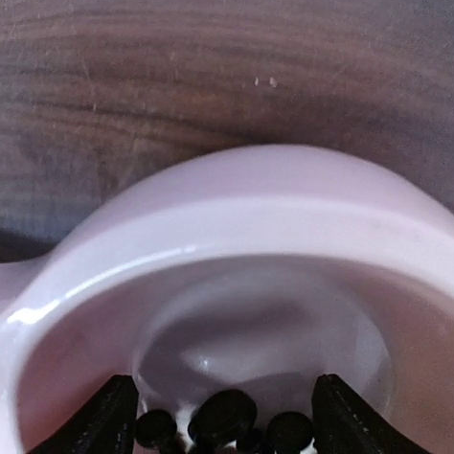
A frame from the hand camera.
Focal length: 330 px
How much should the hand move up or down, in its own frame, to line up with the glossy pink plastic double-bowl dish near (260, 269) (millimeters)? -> up: 39 mm
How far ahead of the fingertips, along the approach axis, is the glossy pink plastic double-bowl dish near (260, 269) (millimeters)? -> 13 mm
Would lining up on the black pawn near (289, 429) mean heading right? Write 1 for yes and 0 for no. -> 1
